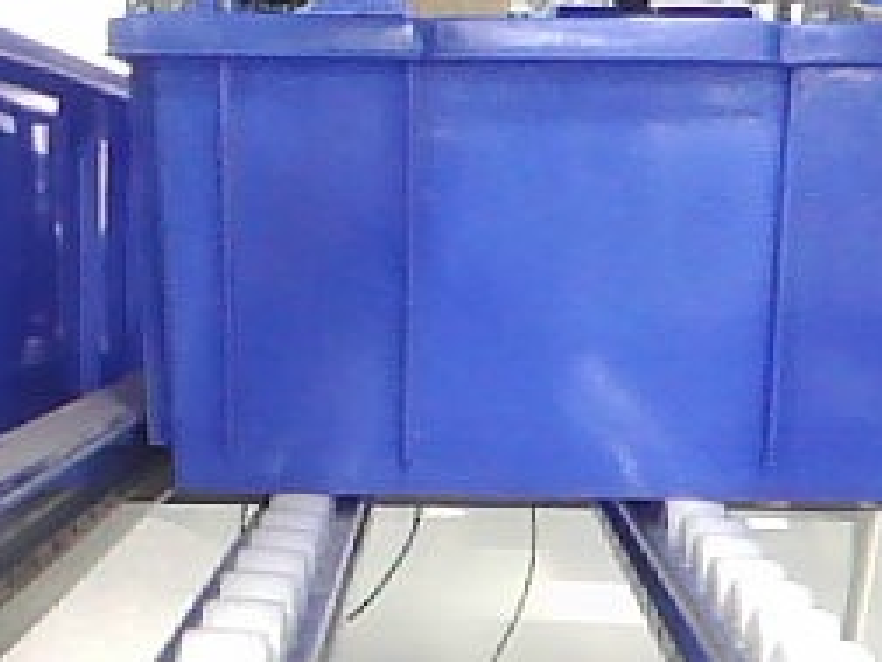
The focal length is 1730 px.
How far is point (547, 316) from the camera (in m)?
0.638
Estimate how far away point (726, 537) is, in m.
0.592
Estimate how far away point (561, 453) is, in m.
0.657
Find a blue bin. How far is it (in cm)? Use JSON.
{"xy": [586, 260], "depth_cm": 63.0}
